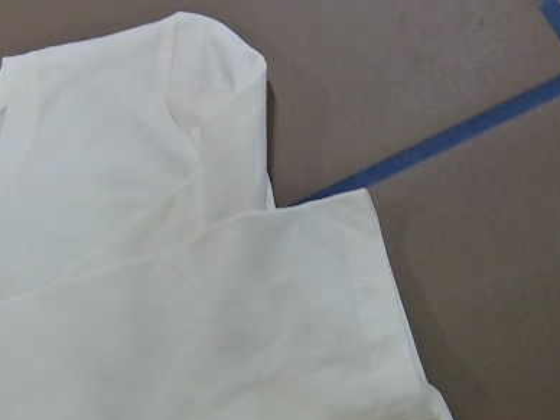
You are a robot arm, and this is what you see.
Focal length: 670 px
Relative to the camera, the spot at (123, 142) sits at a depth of 16 inches.
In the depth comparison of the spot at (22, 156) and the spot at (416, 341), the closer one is the spot at (416, 341).
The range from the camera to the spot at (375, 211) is 14 inches.
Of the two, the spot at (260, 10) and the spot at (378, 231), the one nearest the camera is the spot at (378, 231).
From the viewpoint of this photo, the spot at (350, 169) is 14 inches away.
